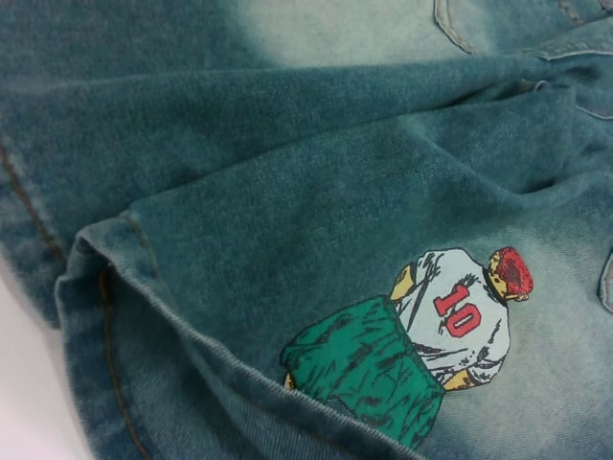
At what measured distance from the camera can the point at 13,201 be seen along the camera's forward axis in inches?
7.35

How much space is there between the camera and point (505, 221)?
0.27 metres

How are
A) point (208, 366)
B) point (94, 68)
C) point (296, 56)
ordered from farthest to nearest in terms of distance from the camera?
point (296, 56) > point (94, 68) > point (208, 366)

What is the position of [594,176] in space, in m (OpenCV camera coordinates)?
(0.144, -0.028, 0.289)

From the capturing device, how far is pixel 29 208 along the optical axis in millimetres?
187

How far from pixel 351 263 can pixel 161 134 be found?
0.280 feet

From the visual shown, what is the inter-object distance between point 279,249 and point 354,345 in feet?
0.15

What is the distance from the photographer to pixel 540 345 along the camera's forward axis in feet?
0.88

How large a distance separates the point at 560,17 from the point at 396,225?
24.4cm

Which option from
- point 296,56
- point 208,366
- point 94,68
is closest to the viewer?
point 208,366

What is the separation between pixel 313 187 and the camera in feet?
0.73

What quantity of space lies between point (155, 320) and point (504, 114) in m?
0.17

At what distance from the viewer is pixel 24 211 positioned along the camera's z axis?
187 mm

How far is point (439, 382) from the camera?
9.24 inches

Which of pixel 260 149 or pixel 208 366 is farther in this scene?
pixel 260 149

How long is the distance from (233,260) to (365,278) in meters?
0.06

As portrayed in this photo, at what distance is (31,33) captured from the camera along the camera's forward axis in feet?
0.69

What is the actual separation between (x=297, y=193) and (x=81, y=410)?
10.3 centimetres

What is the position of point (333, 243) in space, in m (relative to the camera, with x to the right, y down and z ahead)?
(0.013, 0.004, 0.219)

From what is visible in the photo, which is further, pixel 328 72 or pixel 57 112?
pixel 328 72

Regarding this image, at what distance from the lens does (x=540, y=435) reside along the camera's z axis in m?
0.25

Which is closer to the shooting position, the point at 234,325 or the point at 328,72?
the point at 234,325

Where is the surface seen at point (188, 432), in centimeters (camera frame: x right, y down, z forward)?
(-3.4, 6.1, 18.0)
